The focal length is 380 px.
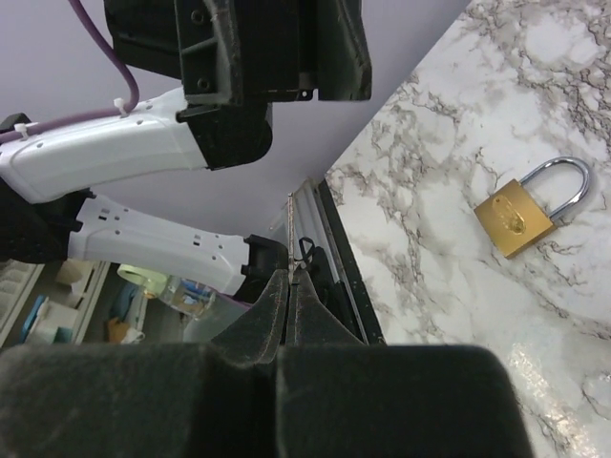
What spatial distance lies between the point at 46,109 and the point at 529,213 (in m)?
0.69

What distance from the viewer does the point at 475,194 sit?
417 mm

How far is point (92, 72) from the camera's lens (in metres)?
0.57

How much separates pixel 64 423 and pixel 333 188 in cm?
65.4

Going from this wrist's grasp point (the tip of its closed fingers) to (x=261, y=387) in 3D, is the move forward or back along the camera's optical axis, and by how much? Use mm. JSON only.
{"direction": "back", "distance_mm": 102}

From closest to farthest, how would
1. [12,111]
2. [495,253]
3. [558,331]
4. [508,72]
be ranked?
[558,331] → [495,253] → [508,72] → [12,111]

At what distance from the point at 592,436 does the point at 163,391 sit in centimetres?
33.4

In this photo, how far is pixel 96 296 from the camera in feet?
7.48

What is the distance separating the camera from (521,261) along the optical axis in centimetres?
34.5

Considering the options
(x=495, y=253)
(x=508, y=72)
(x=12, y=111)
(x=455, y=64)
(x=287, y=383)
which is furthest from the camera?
(x=12, y=111)

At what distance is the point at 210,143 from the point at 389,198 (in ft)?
0.99

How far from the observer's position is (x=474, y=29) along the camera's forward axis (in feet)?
1.75

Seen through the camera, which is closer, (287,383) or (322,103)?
(287,383)

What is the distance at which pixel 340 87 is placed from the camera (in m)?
0.16

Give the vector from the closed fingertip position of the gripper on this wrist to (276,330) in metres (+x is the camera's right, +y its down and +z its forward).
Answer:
(-0.001, 0.004, -0.060)

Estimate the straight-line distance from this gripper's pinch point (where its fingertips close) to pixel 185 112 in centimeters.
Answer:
21.1

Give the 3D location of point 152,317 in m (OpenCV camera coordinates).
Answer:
(-1.119, 0.620, 2.679)

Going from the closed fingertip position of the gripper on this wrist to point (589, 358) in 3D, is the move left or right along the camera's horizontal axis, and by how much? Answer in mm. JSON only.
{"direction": "right", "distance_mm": 215}

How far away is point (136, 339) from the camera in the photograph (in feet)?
7.19

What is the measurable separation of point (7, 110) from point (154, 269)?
39.1 cm

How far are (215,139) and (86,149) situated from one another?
0.11 metres

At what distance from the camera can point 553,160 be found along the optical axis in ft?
1.17

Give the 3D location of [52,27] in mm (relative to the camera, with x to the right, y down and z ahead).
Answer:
(-358, -287, 521)

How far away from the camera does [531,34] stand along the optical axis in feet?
1.45

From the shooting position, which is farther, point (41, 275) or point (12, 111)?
point (41, 275)

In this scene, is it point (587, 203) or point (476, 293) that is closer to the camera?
point (587, 203)

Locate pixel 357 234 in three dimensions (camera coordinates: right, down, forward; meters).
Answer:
(0.074, 0.005, 0.563)
